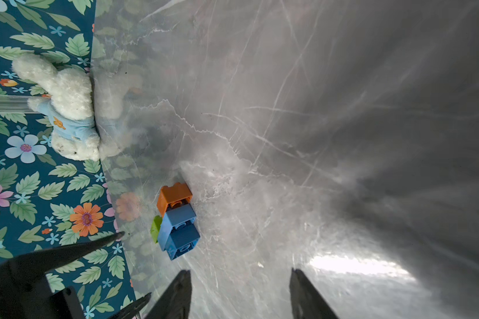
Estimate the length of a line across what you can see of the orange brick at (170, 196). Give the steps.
Real span ≈ 4.5 cm
Edge pixels: (156, 205), (188, 187)
Span in pixels = √((188 − 156)² + (205 − 187)²) = 37 px
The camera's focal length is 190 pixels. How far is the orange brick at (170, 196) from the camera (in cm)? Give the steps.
Distance = focal length × real span ÷ span in pixels = 190 × 4.5 ÷ 37 = 23.1 cm
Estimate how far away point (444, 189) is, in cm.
7.9
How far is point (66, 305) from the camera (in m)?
0.19
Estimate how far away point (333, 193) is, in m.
0.11
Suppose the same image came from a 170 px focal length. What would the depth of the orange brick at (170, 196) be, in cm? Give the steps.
Distance = focal length × real span ÷ span in pixels = 170 × 4.5 ÷ 37 = 20.7 cm
